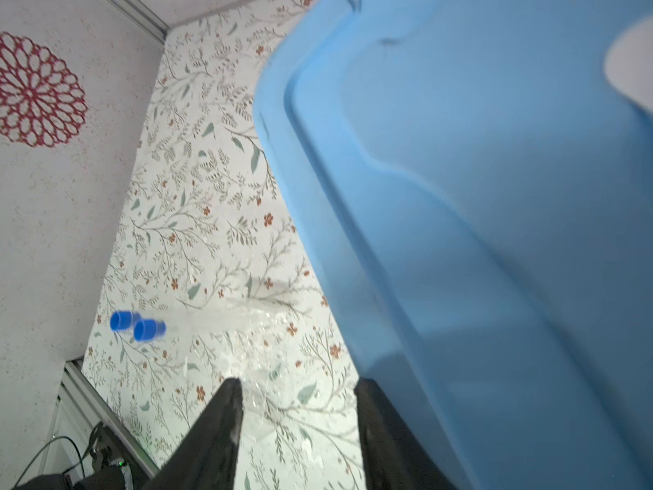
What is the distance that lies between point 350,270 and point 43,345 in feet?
2.482

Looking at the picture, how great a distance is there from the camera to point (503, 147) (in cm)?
9.0

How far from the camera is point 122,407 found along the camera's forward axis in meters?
0.450

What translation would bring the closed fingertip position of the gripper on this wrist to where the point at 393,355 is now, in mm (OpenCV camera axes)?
(34, -12, 4)

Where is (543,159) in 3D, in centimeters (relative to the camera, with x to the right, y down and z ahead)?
(6.1, -2.3, 8.4)

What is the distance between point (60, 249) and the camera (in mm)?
515

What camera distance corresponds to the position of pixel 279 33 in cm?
39.7

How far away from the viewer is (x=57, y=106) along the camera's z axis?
0.468 meters

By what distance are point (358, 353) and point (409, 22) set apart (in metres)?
0.124

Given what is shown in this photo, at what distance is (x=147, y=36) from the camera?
1.903ft

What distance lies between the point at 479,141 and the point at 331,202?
55 millimetres

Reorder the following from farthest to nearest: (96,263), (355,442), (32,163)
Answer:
1. (96,263)
2. (32,163)
3. (355,442)

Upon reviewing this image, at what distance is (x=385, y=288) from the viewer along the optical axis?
0.346ft

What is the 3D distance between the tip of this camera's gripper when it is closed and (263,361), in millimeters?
264

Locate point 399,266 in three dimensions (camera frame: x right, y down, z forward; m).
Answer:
(0.026, 0.007, 0.105)

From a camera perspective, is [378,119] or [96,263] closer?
[378,119]

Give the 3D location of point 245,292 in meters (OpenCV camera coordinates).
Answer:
(-0.112, 0.060, 0.364)

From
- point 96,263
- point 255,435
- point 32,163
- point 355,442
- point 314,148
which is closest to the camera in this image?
point 314,148

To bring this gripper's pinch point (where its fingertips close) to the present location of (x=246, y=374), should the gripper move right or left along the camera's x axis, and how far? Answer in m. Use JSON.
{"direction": "left", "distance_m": 0.093}

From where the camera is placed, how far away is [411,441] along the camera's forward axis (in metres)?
0.069

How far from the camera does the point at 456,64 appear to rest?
10.0 cm

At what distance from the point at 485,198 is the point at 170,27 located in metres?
0.774

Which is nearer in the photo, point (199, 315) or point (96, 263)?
point (199, 315)

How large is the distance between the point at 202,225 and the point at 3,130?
392mm

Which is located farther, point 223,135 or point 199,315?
point 223,135

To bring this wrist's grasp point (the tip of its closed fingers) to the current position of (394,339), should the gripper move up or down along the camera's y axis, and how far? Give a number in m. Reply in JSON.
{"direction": "up", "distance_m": 0.017}

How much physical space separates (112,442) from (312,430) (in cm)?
39.4
